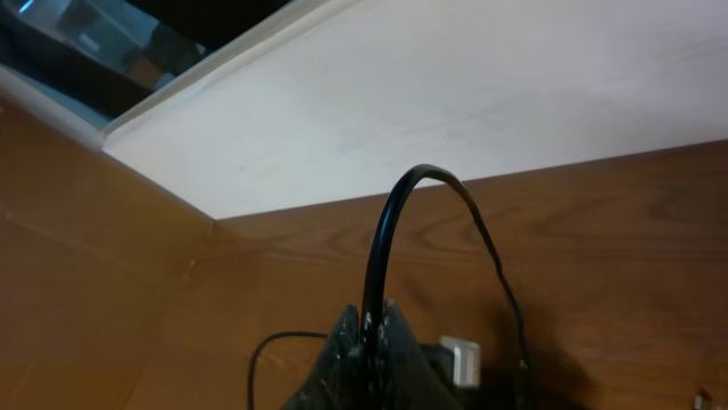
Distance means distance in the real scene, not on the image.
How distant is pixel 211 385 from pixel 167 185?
54.0 centimetres

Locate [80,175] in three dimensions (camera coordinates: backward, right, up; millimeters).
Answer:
(-909, -697, 68)

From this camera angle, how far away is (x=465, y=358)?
0.347 metres

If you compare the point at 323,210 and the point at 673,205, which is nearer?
the point at 673,205

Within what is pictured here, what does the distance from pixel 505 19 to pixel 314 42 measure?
9.37 inches

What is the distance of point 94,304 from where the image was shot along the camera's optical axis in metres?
0.904

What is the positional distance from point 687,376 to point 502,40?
392 millimetres

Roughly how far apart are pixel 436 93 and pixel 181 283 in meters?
0.889

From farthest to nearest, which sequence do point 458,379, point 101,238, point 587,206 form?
point 101,238 → point 587,206 → point 458,379

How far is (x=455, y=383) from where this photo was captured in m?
0.343

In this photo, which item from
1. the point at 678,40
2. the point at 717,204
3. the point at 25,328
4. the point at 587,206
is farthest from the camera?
the point at 25,328

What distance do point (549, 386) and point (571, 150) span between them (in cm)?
31.6

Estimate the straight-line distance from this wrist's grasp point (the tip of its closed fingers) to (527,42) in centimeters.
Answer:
42.5

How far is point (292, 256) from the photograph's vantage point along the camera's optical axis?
0.808m

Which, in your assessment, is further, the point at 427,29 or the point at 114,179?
the point at 114,179

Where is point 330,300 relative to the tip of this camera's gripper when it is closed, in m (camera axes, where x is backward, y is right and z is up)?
(-0.582, -0.055, -0.142)

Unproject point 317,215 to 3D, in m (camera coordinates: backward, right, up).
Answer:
(-0.834, -0.096, -0.028)

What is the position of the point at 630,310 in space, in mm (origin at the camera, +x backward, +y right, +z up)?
(-411, 304, -120)

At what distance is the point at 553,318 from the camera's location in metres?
0.452

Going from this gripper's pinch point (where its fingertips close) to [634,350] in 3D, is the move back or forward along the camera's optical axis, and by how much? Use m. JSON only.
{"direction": "forward", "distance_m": 0.296}

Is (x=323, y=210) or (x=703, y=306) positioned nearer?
(x=703, y=306)

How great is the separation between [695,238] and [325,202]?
63.1 cm

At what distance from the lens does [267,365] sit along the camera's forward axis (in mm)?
683

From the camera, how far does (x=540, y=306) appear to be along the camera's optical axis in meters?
0.467

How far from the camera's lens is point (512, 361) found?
1.484ft

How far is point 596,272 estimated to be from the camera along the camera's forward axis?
451 millimetres

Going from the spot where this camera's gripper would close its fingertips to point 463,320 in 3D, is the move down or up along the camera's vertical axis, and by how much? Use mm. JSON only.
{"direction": "down", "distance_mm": 129}
